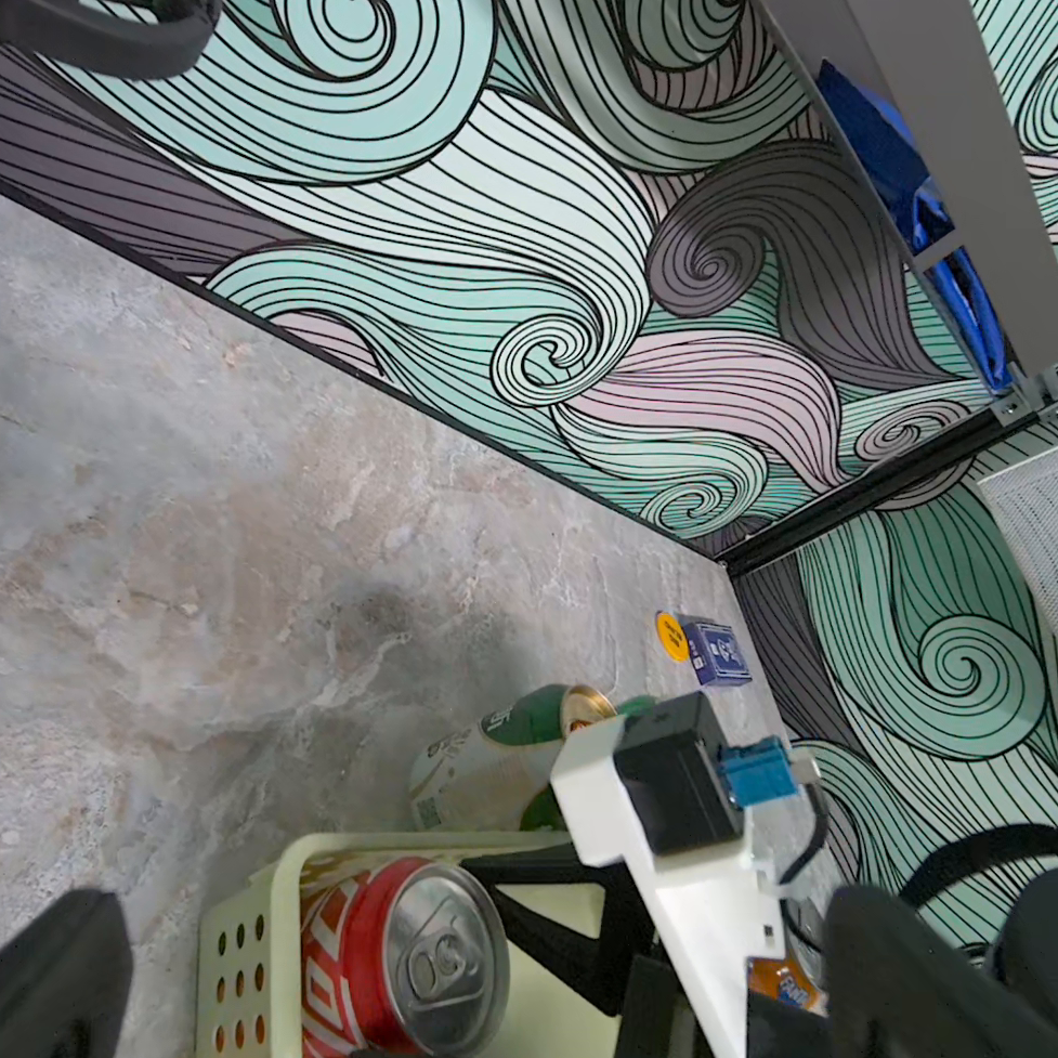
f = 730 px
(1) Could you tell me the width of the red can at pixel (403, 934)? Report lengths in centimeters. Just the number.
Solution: 6.9
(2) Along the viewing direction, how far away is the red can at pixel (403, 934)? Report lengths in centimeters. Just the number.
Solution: 23.5
